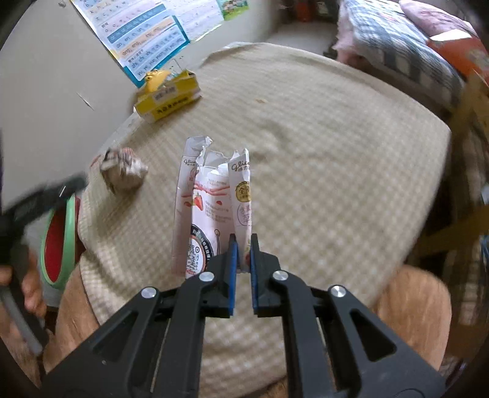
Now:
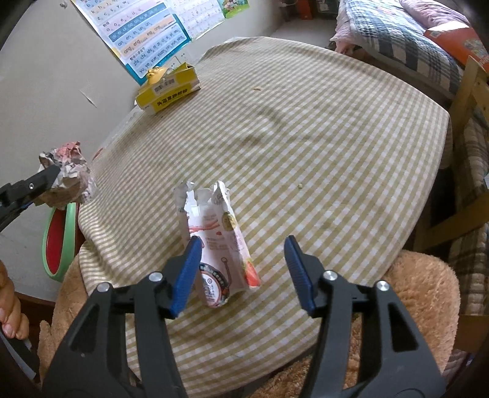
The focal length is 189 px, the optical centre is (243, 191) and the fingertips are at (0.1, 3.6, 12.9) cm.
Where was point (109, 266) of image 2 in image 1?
[112, 280]
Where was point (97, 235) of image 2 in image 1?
[99, 247]
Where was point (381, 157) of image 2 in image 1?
[384, 177]
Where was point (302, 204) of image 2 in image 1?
[307, 225]
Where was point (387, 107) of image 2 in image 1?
[390, 124]
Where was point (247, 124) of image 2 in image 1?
[251, 139]
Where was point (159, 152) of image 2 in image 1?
[160, 164]
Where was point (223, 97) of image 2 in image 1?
[225, 108]
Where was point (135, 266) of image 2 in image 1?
[139, 281]
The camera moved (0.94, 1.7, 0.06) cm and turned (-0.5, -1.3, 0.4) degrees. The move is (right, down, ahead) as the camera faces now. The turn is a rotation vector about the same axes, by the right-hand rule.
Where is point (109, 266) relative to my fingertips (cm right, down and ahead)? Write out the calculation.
Match in image 1: (112, 280)
Lens distortion: too large to triangulate
Estimated depth ~ 18.7 cm
Right of the camera ~ -17.7 cm
Down from the camera ~ 9.9 cm
From the fingertips = (right, down, depth) - fingertips = (-17.7, 9.9, 18.7) - (0.1, 3.6, 12.9) = (-17.8, 6.3, 5.8) cm
Is that point where the fingertips would close? no
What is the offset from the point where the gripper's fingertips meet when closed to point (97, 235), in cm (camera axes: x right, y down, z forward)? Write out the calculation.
Match in image 1: (99, 247)
Lens distortion: too large to triangulate
Estimated depth ~ 21.4 cm
Right of the camera ~ -21.9 cm
Down from the camera ~ 6.6 cm
From the fingertips = (right, down, depth) - fingertips = (-21.9, 6.6, 21.4) - (0.1, 3.6, 12.9) = (-22.0, 3.0, 8.5) cm
Is that point where the fingertips would close? no
